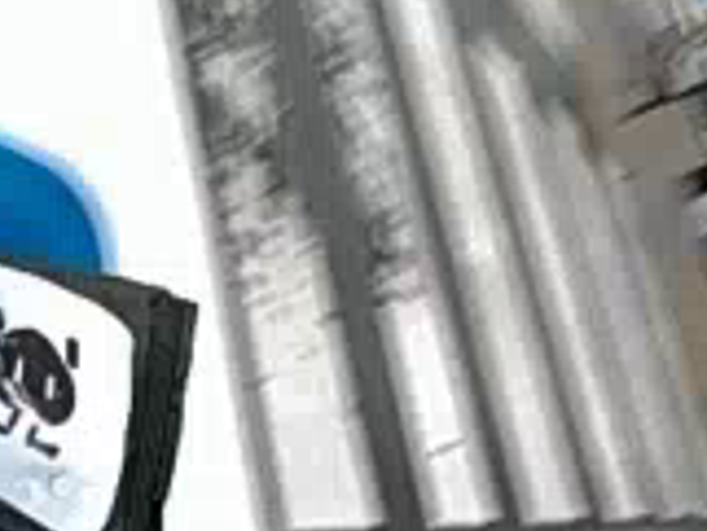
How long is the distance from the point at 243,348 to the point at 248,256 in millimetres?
250

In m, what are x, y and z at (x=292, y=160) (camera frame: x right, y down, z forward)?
(-0.168, -0.266, 2.489)

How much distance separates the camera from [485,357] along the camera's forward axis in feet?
10.625

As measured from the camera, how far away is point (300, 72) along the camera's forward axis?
8.968 feet

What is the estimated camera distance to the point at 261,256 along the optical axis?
7.094 feet

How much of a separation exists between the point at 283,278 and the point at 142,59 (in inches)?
67.42

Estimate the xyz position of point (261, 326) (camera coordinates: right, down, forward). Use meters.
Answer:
(-0.203, 0.132, 2.049)

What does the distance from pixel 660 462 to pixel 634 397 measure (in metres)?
0.347

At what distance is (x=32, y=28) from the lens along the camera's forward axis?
16.83 inches

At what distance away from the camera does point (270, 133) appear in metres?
2.418

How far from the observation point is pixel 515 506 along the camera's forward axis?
2.999 m

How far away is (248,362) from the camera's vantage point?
6.395ft

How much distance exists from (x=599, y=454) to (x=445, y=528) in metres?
1.677

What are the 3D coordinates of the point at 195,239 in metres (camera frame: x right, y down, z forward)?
(-0.081, -0.013, 0.482)

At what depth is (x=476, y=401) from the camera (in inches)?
118.89

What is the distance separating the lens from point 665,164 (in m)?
6.954
